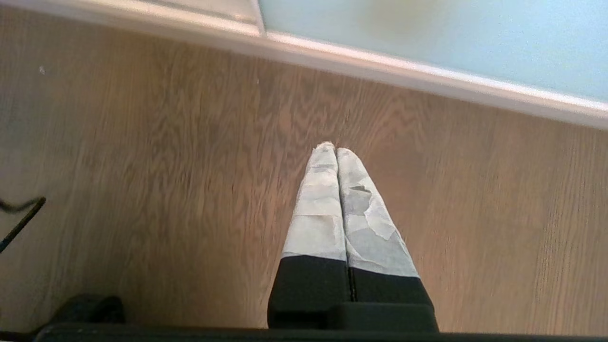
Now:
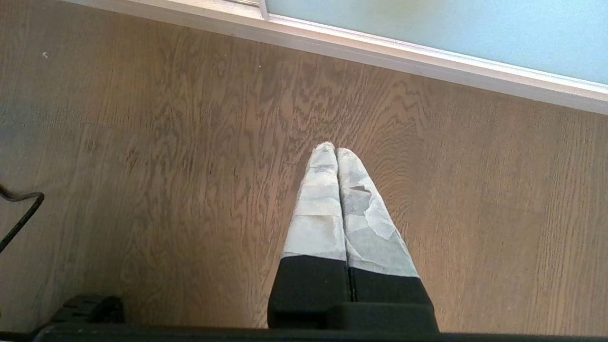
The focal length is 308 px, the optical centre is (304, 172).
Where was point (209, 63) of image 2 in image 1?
[206, 78]
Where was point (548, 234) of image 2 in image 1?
[547, 250]
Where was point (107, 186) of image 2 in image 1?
[105, 202]
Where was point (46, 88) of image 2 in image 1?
[43, 103]
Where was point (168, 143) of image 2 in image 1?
[166, 158]
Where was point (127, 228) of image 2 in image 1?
[124, 244]
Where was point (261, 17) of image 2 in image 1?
[258, 33]
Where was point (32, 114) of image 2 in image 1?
[29, 129]
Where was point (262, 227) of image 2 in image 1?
[260, 242]
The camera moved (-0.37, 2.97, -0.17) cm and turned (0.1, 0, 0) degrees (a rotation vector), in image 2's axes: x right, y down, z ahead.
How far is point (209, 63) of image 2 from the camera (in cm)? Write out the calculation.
In image 1: (206, 78)
Lens distortion: small
With the camera's turn undone = (206, 78) rotated by (-0.1, 0, 0) degrees = (206, 79)
Parallax in y = 79 − 63 = 16 px
Pixels from centre = 79 − 172 = -93 px
Depth = (focal length × move down − pixels from centre × move ahead) / parallax = (308 × 2.97 − (-93) × (-0.17)) / 16 = (914.76 − 15.81) / 16 = 898.95 / 16 = 56.2 cm
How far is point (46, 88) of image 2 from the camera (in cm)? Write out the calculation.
In image 1: (43, 103)
Lens distortion: small
With the camera's turn undone = (43, 103) rotated by (-0.1, 0, 0) degrees = (43, 104)
Parallax in y = 104 − 88 = 16 px
Pixels from centre = 104 − 172 = -68 px
Depth = (focal length × move down − pixels from centre × move ahead) / parallax = (308 × 2.97 − (-68) × (-0.17)) / 16 = (914.76 − 11.56) / 16 = 903.2 / 16 = 56.5 cm
